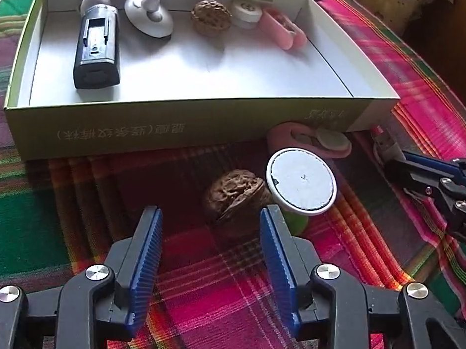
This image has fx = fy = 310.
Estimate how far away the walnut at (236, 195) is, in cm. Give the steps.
Physical span ≈ 2.0 cm
Edge pixels: (233, 171), (240, 217)
Span in the image = √((240 − 233)² + (217 − 171)²) = 47 px
Depth = focal length × physical span ÷ span in the image = 310 × 2.0 ÷ 47 = 13.2 cm
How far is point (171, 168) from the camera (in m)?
0.150
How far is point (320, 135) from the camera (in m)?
0.162
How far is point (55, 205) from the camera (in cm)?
12.1
